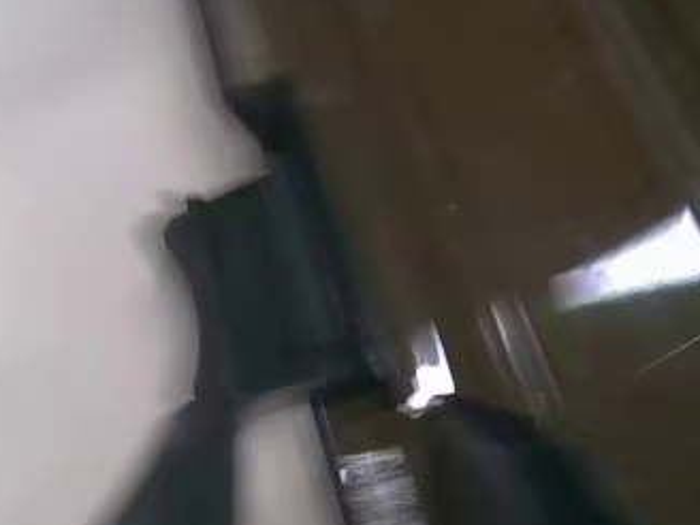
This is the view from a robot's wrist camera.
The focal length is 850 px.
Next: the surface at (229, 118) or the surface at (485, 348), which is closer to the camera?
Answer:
the surface at (485, 348)
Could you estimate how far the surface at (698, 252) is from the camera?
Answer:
117 millimeters
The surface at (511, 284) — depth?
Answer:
116 millimeters
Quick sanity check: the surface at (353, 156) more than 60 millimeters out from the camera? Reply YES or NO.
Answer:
YES
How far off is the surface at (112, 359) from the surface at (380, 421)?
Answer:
47 millimeters
